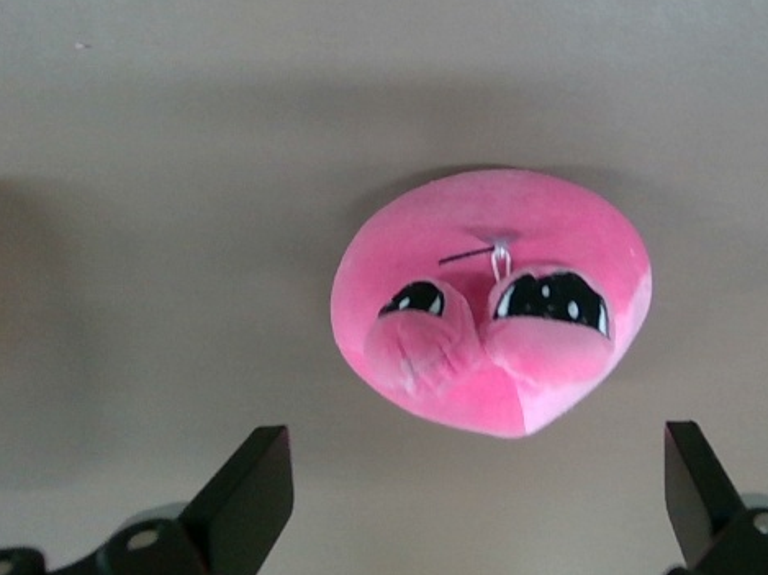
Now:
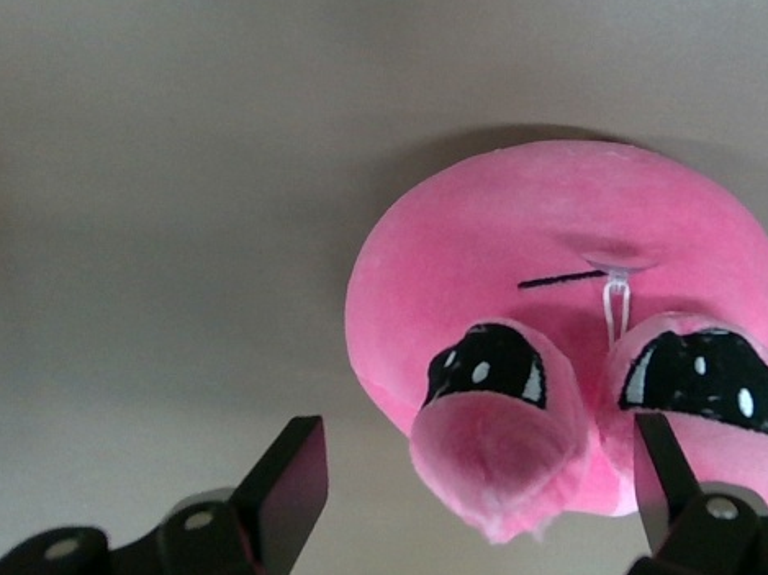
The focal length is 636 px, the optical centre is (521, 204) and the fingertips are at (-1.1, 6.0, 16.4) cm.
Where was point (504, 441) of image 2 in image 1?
[413, 334]
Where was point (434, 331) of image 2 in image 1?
[386, 301]
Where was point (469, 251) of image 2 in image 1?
[407, 245]
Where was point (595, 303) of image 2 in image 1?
[488, 267]
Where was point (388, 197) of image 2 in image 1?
[358, 224]
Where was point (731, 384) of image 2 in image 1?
[564, 299]
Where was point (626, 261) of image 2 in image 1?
[511, 240]
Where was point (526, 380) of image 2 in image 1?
[431, 303]
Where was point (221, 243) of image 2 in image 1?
[239, 279]
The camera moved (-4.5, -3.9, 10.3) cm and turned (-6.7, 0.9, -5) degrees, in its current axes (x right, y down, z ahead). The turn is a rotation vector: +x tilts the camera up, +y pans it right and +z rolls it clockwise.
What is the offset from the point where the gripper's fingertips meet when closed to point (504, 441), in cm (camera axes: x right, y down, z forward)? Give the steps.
In image 1: (413, 334)
Lens distortion: small
Without the rotation = (413, 334) rotated by (6.7, -0.9, 5) degrees = (397, 248)
Shift in y = 248 - 441 = -193 px
Pixels from centre = 248 - 204 = 44 px
Depth = (focal length · move down - pixels from centre · move ahead) / shift = (636 · (-3.9) - 44 · 10.3) / (-193) = (-2480.4 - 453.2) / (-193) = -2933.6 / (-193) = 15.2 cm
Right of the camera = (x - centre x) · depth / focal length = (504 - 521) · 15.2 / 636 = -0.4 cm
Down from the camera = (y - centre y) · depth / focal length = (441 - 204) · 15.2 / 636 = 5.7 cm
From the fingertips = (right, down, depth) - fingertips = (-0.4, 5.7, 15.2) - (-1.1, 6.0, 16.4) = (0.7, -0.3, -1.2) cm
Between the fingers? yes
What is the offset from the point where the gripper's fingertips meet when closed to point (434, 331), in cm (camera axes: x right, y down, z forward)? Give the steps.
In image 1: (386, 301)
Lens distortion: small
Without the rotation = (386, 301) rotated by (6.7, -0.9, 5) degrees = (372, 214)
Shift in y = 214 - 331 = -117 px
Pixels from centre = 214 - 204 = 10 px
Depth = (focal length · move down - pixels from centre · move ahead) / shift = (636 · (-3.9) - 10 · 10.3) / (-117) = (-2480.4 - 103) / (-117) = -2583.4 / (-117) = 22.1 cm
Right of the camera = (x - centre x) · depth / focal length = (434 - 521) · 22.1 / 636 = -3.0 cm
Down from the camera = (y - centre y) · depth / focal length = (331 - 204) · 22.1 / 636 = 4.4 cm
From the fingertips = (right, down, depth) - fingertips = (-3.0, 4.4, 22.1) - (-1.1, 6.0, 16.4) = (-1.9, -1.6, 5.7) cm
Between the fingers? no
